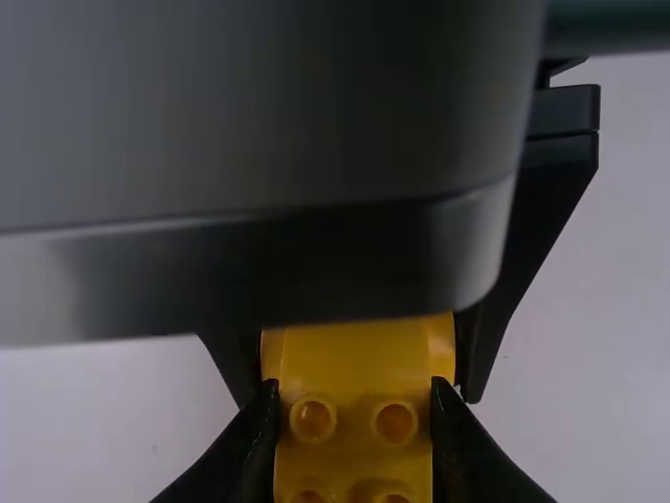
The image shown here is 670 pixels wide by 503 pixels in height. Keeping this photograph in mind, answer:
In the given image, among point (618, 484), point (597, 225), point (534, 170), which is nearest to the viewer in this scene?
point (534, 170)

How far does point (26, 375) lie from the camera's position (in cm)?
14.5

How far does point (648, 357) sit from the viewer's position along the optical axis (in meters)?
0.14

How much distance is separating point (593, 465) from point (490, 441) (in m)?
0.10

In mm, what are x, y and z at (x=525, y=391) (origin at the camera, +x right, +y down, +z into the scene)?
(61, 46, 138)

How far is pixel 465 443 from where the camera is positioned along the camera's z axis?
0.210 ft

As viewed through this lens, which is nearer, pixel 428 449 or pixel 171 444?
pixel 428 449

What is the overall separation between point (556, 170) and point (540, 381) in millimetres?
90

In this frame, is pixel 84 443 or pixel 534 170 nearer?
pixel 534 170

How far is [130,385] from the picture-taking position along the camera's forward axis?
143mm

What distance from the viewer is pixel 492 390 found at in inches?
5.45

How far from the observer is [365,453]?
8.1 centimetres

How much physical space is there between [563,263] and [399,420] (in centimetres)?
10.0

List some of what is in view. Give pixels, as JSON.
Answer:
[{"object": "big dark housing", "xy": [261, 156]}]

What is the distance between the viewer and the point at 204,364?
5.67 inches

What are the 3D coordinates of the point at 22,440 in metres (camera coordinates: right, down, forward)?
(-0.111, 0.064, 0.140)

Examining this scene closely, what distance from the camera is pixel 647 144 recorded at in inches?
6.23
